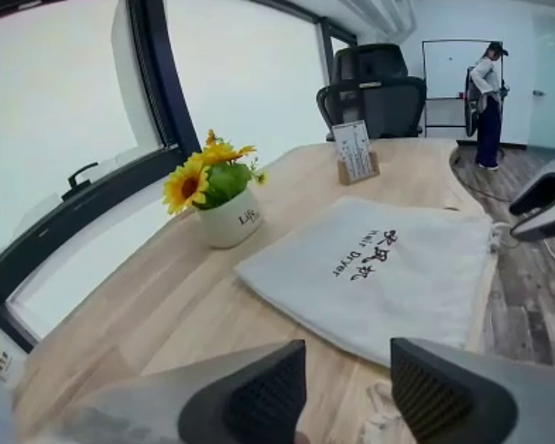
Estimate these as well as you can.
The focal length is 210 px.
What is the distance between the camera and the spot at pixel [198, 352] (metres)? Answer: Maybe 0.233 metres.
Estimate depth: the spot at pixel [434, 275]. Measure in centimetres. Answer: It's 18.1 centimetres away.
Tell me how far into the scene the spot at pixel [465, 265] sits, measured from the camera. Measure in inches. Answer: Estimated at 6.4 inches.
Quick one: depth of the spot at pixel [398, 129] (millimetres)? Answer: It's 905 millimetres away.
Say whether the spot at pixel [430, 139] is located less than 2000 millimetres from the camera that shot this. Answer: Yes.
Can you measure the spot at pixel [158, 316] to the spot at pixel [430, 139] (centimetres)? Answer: About 101.2 centimetres, straight-line.
